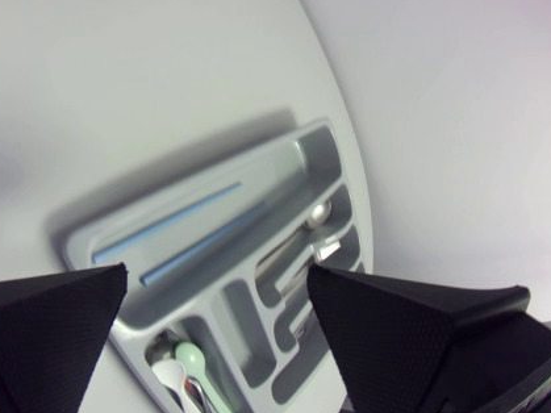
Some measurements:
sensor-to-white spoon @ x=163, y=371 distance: 0.21 m
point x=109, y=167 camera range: 0.20 m
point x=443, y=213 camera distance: 0.66 m
